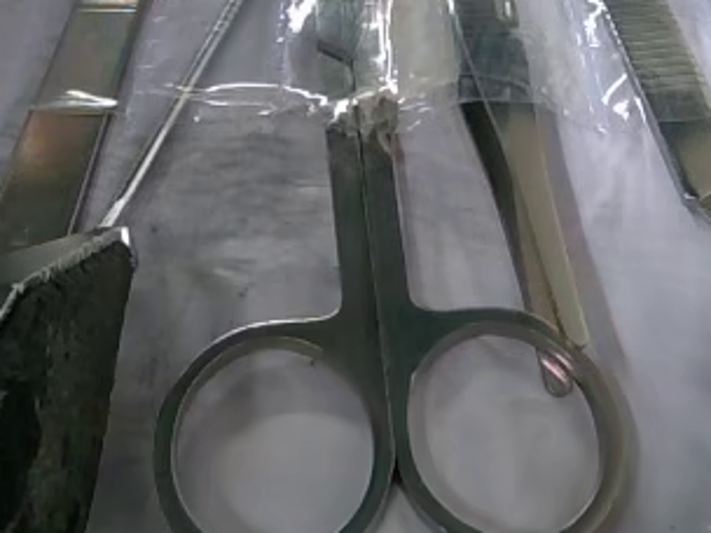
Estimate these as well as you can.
does the camera sit more than 0.09 meters from pixel (457, 43)
Format: JSON
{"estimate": true}

does the camera sit more than 0.2 meters from pixel (398, 68)
Format: JSON
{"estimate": false}

does the camera sit more than 0.2 meters from pixel (506, 277)
Format: JSON
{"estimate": false}

does the camera sit more than 0.25 meters from pixel (111, 54)
Format: JSON
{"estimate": false}

does the camera sit more than 0.05 meters from pixel (660, 361)
Format: JSON
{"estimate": true}

does the camera sit more than 0.04 meters from pixel (61, 248)
Format: JSON
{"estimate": true}

Where along the depth axis is pixel (251, 319), counting from the camera? (Unit: meters) Format: JSON
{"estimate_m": 0.099}

distance pixel (457, 43) and pixel (506, 277)
(Unit: meters) Format: JSON
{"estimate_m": 0.037}

